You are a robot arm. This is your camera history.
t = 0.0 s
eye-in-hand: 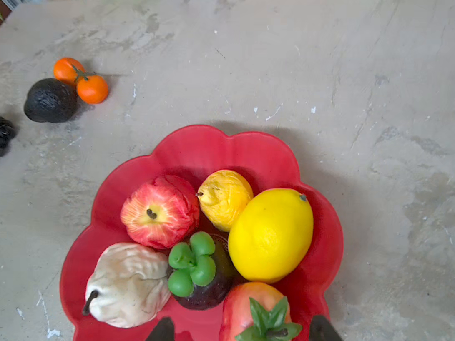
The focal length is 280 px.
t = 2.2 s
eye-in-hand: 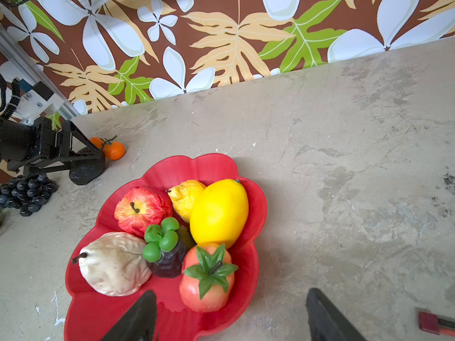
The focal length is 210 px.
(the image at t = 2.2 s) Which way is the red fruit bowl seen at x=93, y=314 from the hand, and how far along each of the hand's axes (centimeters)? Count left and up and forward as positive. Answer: [14.8, -13.9, 8.6]
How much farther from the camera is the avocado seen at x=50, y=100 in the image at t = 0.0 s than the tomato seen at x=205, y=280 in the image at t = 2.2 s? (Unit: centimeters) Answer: 20.4
